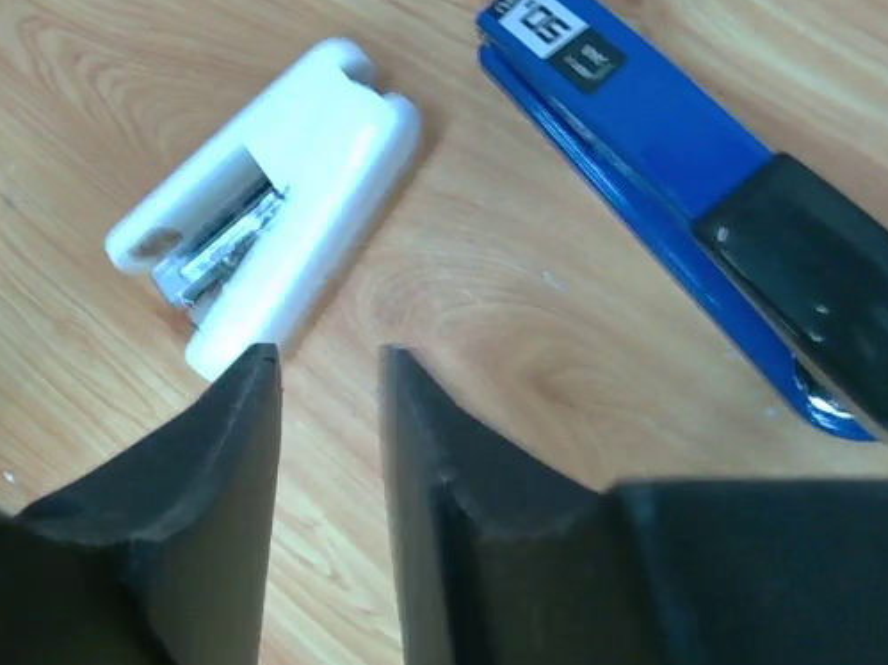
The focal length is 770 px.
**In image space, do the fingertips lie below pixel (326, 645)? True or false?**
False.

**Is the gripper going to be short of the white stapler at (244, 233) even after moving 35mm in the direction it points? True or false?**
true

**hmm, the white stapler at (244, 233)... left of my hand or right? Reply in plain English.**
To line up with the white stapler at (244, 233), the gripper must shift left.

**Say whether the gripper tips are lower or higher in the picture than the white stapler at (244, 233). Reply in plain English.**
In the picture, the gripper tips appear lower than the white stapler at (244, 233).

